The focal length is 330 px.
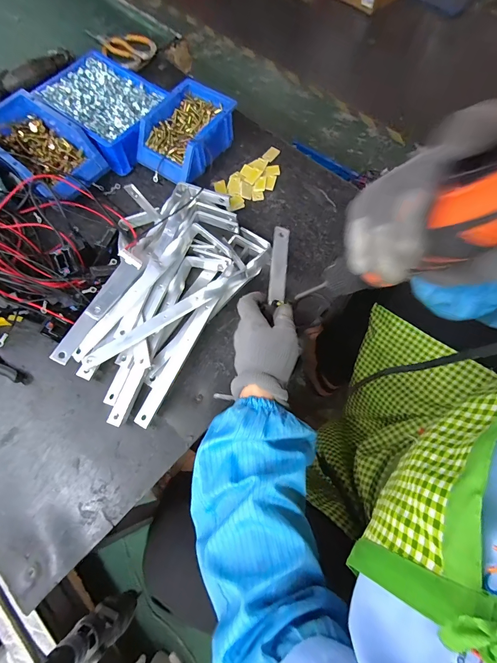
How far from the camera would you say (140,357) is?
421 mm

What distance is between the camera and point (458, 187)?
15.4 cm

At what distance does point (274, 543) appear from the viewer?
272 millimetres

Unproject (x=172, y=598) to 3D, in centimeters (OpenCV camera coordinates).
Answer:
(-22.3, 78.1, 95.3)

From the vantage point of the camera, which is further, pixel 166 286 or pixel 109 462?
pixel 166 286

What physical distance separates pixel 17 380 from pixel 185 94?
0.514m

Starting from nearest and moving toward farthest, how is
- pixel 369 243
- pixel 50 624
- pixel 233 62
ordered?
pixel 369 243
pixel 50 624
pixel 233 62

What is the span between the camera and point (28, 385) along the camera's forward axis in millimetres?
433

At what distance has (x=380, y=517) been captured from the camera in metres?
0.262

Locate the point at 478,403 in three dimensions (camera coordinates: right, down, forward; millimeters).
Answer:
(182, 57, 258)

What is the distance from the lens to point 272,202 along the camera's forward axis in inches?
21.06

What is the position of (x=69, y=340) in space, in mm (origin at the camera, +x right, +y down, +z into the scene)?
(-238, 11, 432)

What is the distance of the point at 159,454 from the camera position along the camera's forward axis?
398 millimetres

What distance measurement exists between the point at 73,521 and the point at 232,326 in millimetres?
298

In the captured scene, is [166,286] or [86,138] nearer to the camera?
[166,286]

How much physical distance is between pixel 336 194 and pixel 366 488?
1.466 feet

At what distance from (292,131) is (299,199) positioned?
153.4 cm

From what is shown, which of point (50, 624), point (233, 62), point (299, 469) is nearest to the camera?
point (299, 469)

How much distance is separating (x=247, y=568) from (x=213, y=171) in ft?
1.843

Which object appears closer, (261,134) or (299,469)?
(299,469)

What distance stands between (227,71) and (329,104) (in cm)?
64.1

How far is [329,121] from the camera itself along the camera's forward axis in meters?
1.752

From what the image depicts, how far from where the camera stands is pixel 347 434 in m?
0.638
